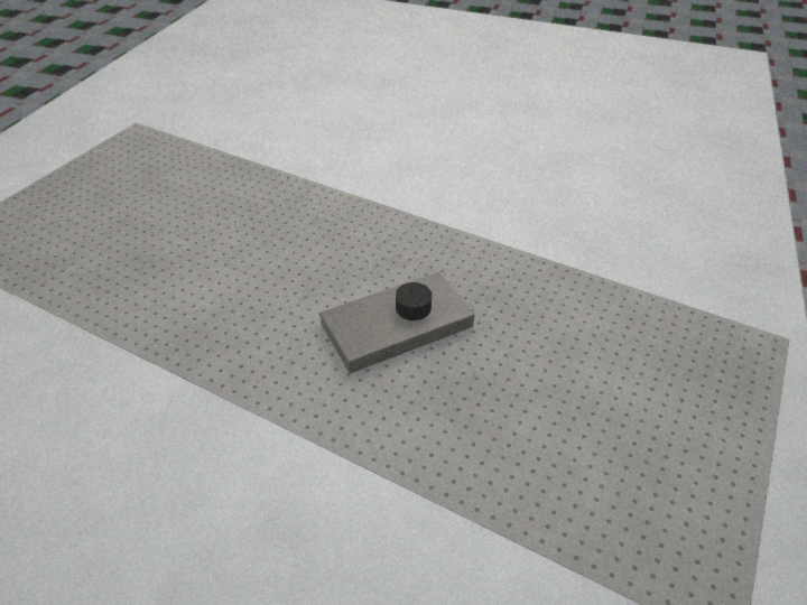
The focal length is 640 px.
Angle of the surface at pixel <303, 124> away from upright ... 90°
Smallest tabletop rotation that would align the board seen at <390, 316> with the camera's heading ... 62°
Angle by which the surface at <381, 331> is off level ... 0°
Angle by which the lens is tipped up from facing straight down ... 46°
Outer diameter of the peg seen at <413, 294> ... 1 in
